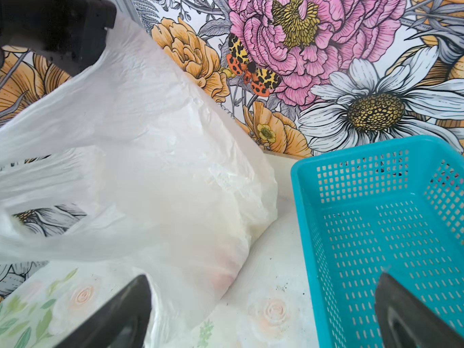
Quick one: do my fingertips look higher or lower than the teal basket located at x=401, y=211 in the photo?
Lower.

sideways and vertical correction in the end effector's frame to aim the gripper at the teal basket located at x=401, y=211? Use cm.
Right by 25.3 centimetres, then down by 18.8 centimetres.

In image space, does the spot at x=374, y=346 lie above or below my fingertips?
Below.

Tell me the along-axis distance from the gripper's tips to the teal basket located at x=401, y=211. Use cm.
~27.1 centimetres.

